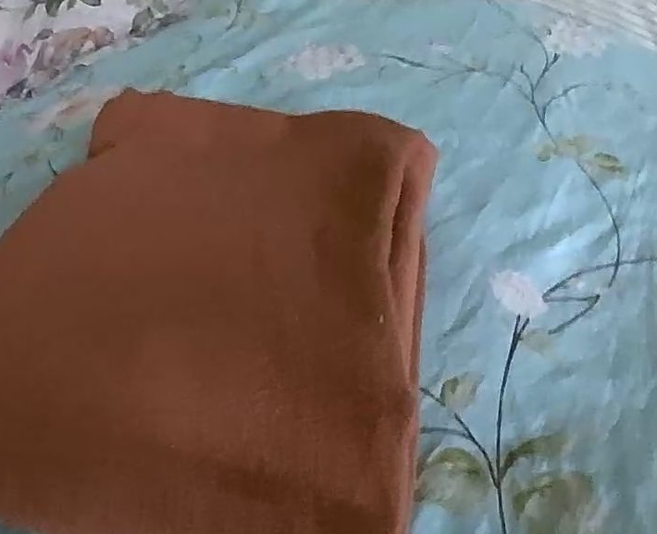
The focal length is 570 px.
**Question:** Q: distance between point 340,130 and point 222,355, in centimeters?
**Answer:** About 17.5 cm apart.

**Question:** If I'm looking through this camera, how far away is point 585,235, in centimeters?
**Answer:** 33.0 cm from the camera.

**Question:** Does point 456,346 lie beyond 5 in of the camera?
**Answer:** yes

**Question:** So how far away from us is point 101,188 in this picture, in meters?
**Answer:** Maybe 0.313 m.

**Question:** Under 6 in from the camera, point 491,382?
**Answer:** no

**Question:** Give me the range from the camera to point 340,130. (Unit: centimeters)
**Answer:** 33.6 cm or so.

